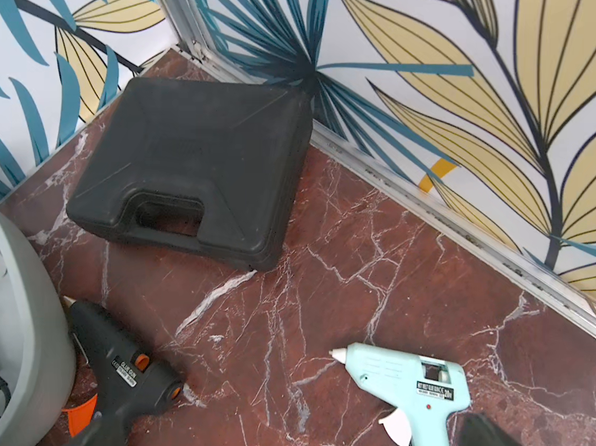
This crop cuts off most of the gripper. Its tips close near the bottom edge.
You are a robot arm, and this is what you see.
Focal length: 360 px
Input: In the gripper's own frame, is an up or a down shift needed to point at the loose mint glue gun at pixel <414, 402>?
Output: Down
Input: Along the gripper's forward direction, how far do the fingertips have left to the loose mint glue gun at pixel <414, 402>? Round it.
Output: 14 centimeters
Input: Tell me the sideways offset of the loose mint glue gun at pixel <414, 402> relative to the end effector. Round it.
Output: Right by 10 centimeters
